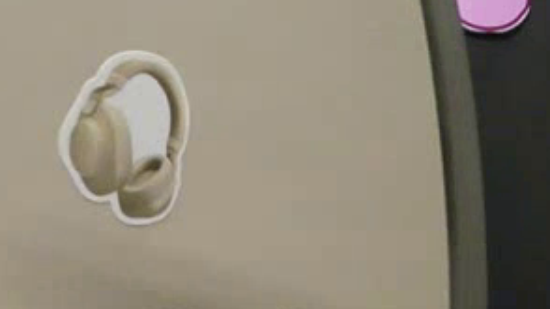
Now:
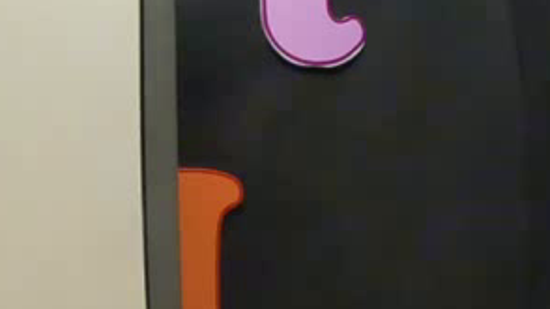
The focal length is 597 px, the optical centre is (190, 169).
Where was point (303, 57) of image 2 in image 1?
[478, 23]
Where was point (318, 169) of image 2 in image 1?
[510, 131]
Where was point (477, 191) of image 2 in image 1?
out of view
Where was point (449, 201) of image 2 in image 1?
out of view
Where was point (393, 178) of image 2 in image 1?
out of view
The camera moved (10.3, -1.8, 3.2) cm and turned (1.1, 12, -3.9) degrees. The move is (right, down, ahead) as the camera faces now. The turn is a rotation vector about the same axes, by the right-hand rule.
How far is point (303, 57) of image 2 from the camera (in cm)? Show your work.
Match in image 1: (478, 23)
Lens distortion: too large to triangulate
Estimated depth ≈ 74.9 cm
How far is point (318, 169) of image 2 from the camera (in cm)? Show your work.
Match in image 1: (510, 131)
Lens distortion: too large to triangulate
Estimated depth ≈ 74.9 cm
